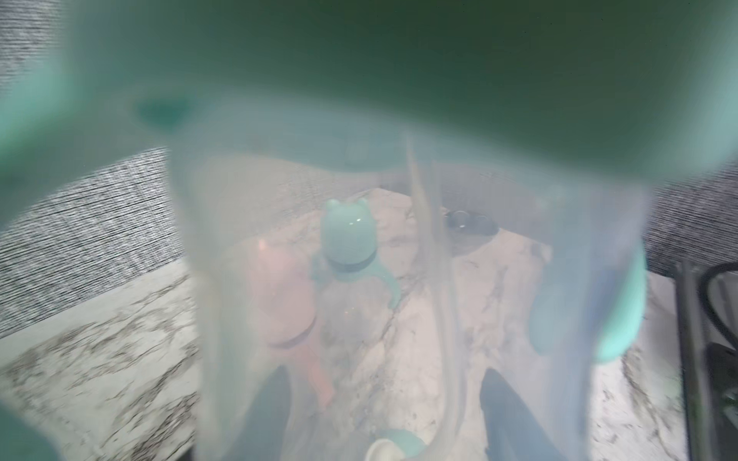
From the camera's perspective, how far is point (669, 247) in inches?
17.45

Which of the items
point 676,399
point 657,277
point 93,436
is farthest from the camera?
point 657,277

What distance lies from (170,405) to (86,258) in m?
0.301

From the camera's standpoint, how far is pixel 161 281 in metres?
0.414

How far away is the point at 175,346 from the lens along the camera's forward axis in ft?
1.072

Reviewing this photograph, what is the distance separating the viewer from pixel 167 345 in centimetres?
32.8

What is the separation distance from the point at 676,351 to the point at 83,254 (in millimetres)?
851

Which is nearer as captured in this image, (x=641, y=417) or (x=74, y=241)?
(x=641, y=417)

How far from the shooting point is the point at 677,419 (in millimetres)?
269

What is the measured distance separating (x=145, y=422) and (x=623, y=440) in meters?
0.480

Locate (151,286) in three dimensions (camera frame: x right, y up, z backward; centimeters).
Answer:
(-35.7, -7.7, -40.6)

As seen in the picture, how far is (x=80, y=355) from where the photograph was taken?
31.7 cm

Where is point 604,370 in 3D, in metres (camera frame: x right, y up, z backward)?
(0.272, -0.152, -0.308)

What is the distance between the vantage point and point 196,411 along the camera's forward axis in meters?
0.270

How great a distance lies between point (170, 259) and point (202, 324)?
0.180 metres

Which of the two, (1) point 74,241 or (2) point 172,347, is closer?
(2) point 172,347

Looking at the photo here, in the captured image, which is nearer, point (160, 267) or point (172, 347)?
point (172, 347)

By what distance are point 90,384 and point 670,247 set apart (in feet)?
2.803

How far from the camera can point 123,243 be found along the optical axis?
16.97 inches

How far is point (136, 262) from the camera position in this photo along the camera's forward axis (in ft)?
1.468

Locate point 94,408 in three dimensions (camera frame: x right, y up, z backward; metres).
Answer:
(-0.298, -0.171, -0.271)

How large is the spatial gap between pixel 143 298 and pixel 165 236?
0.127m

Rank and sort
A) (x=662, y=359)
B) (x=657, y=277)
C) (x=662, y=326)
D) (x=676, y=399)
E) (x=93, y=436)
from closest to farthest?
(x=93, y=436)
(x=676, y=399)
(x=662, y=359)
(x=662, y=326)
(x=657, y=277)
